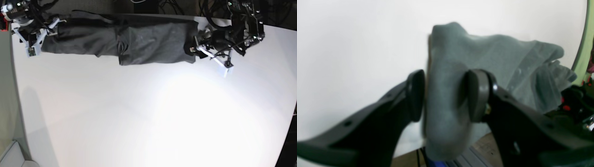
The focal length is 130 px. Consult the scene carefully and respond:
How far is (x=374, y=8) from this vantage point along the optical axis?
0.307ft

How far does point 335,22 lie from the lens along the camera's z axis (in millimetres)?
85

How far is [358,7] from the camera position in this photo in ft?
0.291
